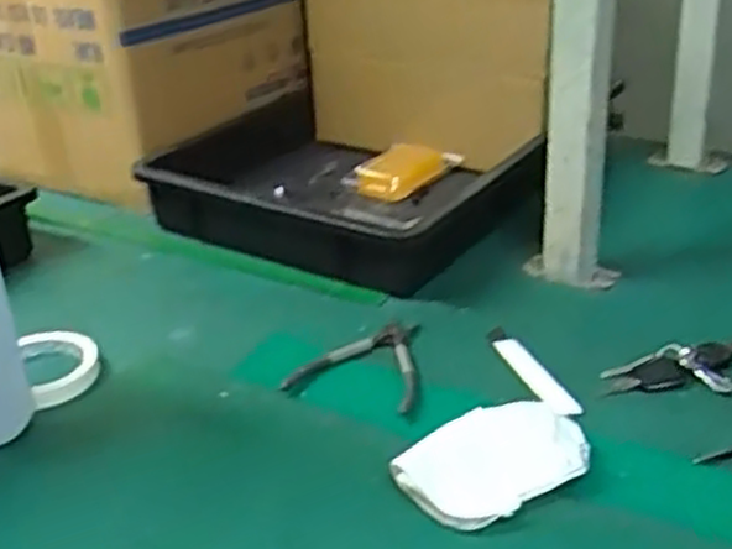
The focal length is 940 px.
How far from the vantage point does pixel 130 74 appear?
3.437 ft

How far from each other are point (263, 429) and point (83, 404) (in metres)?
0.155

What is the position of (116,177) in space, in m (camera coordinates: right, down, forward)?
(-0.303, -0.118, 1.138)

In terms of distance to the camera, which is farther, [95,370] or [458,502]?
[95,370]

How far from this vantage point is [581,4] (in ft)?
2.620

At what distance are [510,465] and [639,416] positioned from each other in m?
0.139

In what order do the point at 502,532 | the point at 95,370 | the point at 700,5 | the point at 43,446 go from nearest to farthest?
the point at 502,532
the point at 43,446
the point at 95,370
the point at 700,5

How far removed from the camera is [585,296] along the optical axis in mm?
892

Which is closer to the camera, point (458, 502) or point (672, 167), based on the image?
point (458, 502)

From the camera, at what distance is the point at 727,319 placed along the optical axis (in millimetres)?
821

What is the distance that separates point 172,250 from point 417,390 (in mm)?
367

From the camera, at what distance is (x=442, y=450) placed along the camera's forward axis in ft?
2.148

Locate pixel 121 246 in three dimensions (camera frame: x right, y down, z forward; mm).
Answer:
(-265, -30, 1016)

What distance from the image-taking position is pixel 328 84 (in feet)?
3.976

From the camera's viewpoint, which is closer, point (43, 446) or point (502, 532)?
point (502, 532)

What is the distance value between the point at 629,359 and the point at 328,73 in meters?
0.593

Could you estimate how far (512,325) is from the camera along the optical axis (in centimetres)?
84.9

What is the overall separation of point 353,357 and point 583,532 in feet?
0.861

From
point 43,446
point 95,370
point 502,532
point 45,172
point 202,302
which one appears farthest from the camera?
point 45,172

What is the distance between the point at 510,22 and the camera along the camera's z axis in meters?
1.061

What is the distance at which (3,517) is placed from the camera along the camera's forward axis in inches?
25.56

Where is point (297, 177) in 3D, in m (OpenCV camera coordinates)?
(-0.085, -0.120, 1.158)

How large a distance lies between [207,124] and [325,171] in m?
0.159
